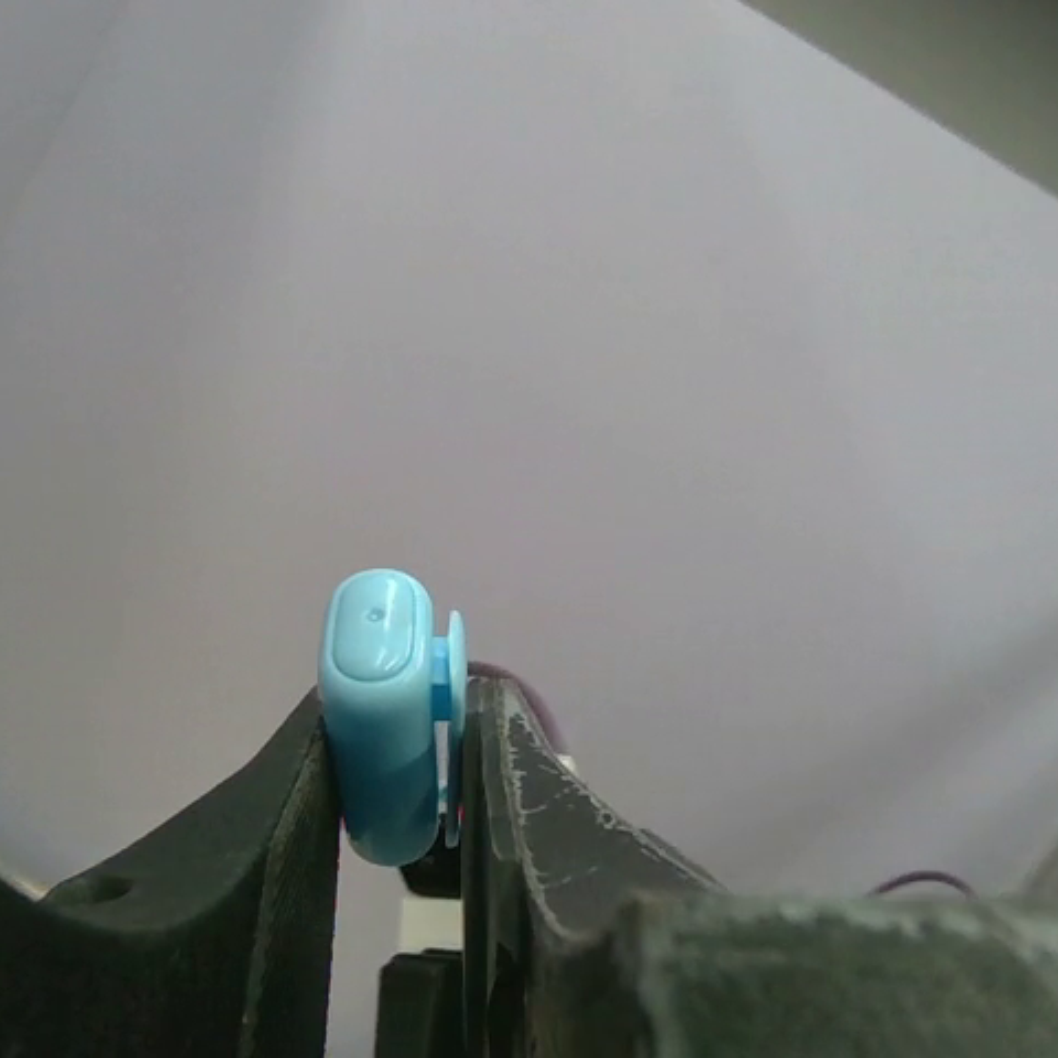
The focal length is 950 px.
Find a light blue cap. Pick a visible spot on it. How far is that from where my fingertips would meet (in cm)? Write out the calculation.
Where the fingertips would meet: pixel (419, 693), depth ≈ 14.8 cm
Light blue cap: pixel (382, 717), depth ≈ 11.4 cm
Forward = object depth - fingertip depth = 11.4 - 14.8 = -3.4 cm
Right of the fingertips ≈ -0.3 cm
Down from the fingertips ≈ -0.3 cm
Distance = √(forward² + right² + down²) = √((-3.4)² + (-0.3)² + (-0.3)²) = 3.4 cm
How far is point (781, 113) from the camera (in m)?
0.75
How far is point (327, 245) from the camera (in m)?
0.79
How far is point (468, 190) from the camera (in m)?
0.78
